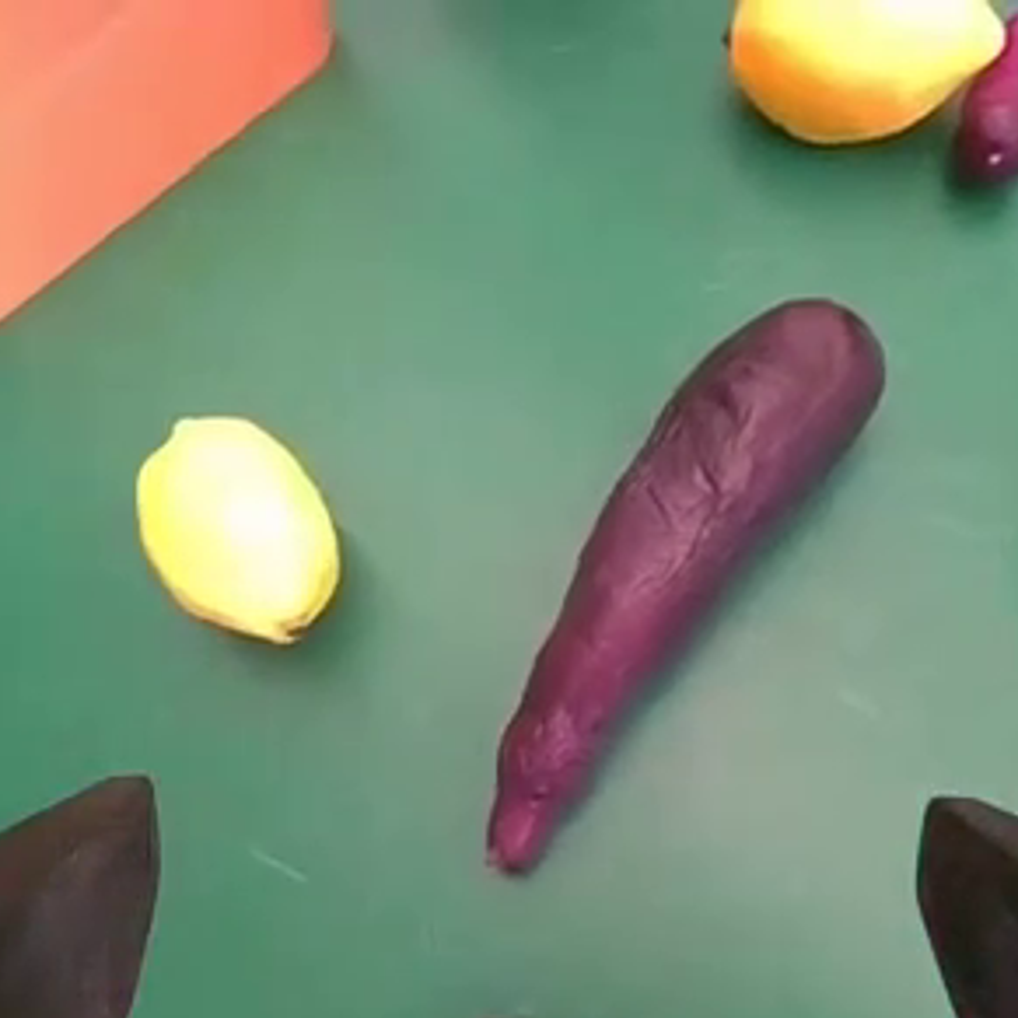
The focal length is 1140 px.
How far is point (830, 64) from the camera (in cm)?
30.4
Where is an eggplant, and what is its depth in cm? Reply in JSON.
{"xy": [771, 407], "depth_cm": 27.6}
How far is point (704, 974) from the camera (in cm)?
27.6
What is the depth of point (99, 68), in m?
0.327
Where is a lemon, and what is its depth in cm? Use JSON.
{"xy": [848, 68], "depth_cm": 30.3}
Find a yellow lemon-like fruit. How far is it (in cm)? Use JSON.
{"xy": [236, 522], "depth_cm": 29.5}
